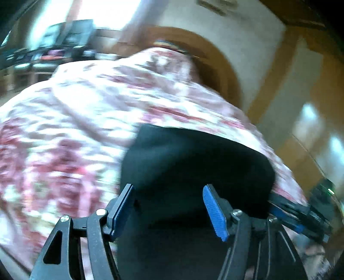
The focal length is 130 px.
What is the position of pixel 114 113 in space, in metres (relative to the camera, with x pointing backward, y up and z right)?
(-0.316, 0.095, -0.141)

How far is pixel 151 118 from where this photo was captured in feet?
1.242

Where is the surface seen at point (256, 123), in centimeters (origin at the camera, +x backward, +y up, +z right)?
(-175.2, 43.5, 138.4)

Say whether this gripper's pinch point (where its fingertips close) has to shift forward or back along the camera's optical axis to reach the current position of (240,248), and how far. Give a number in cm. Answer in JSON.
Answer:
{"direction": "back", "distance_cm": 8.7}

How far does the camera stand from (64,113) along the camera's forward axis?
0.679 feet

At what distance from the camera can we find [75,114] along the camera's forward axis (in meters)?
0.224

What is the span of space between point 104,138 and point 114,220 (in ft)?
0.698

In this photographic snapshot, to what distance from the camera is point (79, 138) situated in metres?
0.199

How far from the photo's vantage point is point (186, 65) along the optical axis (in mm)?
1209

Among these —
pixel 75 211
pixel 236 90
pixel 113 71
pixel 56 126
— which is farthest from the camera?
pixel 236 90

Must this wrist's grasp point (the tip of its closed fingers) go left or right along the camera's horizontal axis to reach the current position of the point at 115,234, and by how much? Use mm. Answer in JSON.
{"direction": "left", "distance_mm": 32}

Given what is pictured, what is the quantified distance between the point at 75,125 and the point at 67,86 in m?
0.171

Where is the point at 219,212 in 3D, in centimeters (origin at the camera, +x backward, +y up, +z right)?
(-7.6, -4.1, 3.3)

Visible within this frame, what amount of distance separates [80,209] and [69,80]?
374 millimetres

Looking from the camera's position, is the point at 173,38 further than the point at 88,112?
Yes

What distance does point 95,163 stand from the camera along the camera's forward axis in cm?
18.7

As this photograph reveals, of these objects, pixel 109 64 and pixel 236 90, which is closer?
pixel 109 64

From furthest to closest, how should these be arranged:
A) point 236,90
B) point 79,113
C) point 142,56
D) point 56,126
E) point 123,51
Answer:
point 236,90, point 123,51, point 142,56, point 79,113, point 56,126

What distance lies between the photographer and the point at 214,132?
0.478 meters

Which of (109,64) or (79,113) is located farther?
(109,64)

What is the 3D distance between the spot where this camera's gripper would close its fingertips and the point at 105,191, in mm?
99

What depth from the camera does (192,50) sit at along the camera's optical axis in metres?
1.356

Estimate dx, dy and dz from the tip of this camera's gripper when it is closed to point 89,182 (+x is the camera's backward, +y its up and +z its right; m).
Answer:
(-0.035, -0.012, -0.117)

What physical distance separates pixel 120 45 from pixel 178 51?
0.783 m

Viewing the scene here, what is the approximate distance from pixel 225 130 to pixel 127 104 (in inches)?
15.66

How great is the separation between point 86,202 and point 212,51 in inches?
78.12

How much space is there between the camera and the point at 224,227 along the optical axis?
0.211 ft
